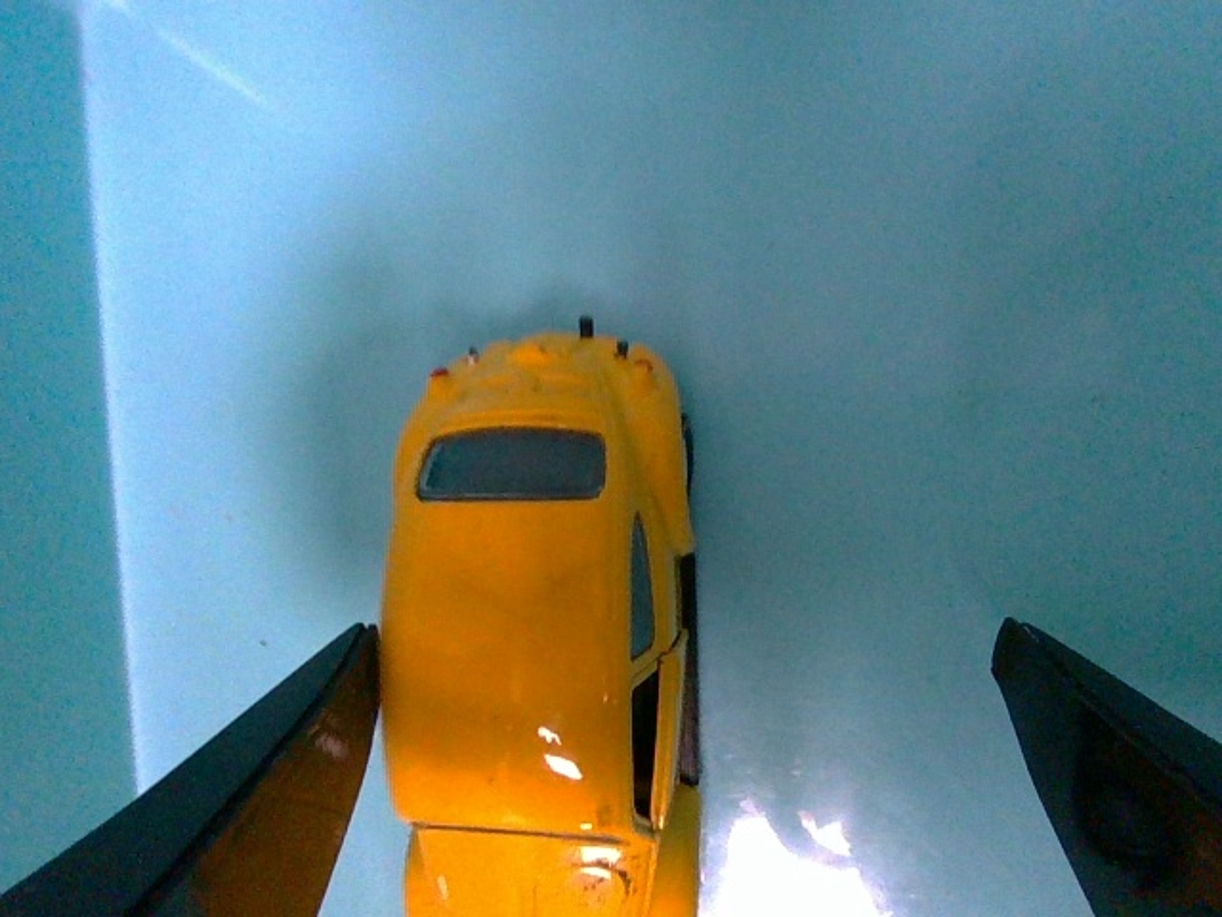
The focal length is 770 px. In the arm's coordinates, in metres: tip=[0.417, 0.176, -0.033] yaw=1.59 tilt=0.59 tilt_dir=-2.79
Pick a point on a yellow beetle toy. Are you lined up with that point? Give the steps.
Yellow beetle toy: pixel (526, 650)
Spot straight below the gripper: (677, 630)
Gap right in the image ≈ -0.015 m
Gap up in the image ≈ -0.001 m
Image right, in the arm's axes = (cos(yaw), sin(yaw)) = (cos(1.59), sin(1.59)) = (-0.019, 1.000)
Image up, in the arm's axes = (-sin(yaw), cos(yaw)) = (-1.000, -0.019)
Move = gap right * image right + gap up * image up = -0.015 * (-0.019, 1.000) + (-0.001) * (-1.000, -0.019) = (0.001, -0.015) m
Goal = tip + move = (0.417, 0.176) + (0.001, -0.015) = (0.418, 0.161) m
Distance to move = sqrt(0.001^2 + (-0.015)^2) = 0.015 m
Lined up (within 0.02 m)? 0.015 < 0.02, so yes
